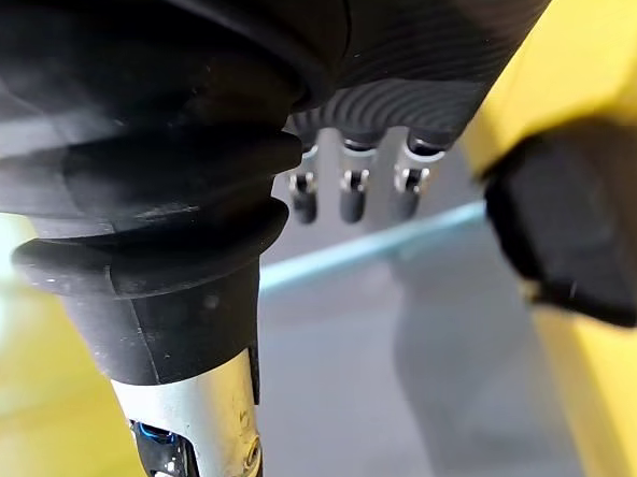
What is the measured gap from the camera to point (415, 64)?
0.075 m

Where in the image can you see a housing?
[577,218]

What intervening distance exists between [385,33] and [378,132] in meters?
0.063

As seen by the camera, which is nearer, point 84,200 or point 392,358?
point 84,200

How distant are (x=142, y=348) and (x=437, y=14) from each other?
0.088m

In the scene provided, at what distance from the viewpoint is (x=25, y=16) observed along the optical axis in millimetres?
39

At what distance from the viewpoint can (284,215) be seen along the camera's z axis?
0.074m

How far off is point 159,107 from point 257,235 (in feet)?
0.091

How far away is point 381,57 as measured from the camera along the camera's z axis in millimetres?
70

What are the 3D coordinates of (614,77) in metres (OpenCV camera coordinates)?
(0.197, -0.107, 0.222)

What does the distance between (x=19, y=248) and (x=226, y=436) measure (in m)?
0.062

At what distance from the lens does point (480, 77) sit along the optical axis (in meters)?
0.082

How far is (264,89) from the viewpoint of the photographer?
0.056 meters

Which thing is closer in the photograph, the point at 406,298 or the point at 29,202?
the point at 29,202

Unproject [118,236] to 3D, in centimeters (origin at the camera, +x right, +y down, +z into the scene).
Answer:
(-3.5, 0.0, 5.5)

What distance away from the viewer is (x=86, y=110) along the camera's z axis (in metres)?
0.044

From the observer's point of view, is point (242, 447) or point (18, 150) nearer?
point (18, 150)

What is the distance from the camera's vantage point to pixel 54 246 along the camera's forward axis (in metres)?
0.056
